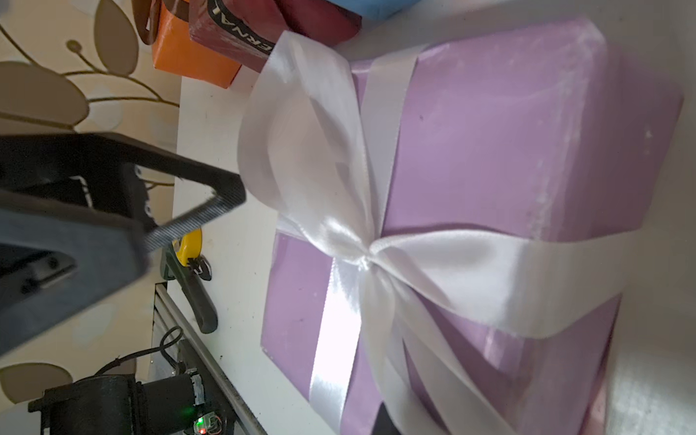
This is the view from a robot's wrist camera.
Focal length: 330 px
<question>How big is the depth gap between the spot at pixel <236, 357> and the spot at pixel <684, 165> (cm)? No need to be exact. Digits only.</question>
<answer>30</answer>
<question>How big is the depth gap between the spot at pixel <296, 370> and the spot at pixel <387, 267> (cm)? No need to be exact. Digits only.</question>
<answer>5</answer>
<question>How big is the depth gap between the spot at pixel <477, 3> and the spot at pixel <444, 123> (cm)? No need to be exact. Digits only.</question>
<answer>8</answer>
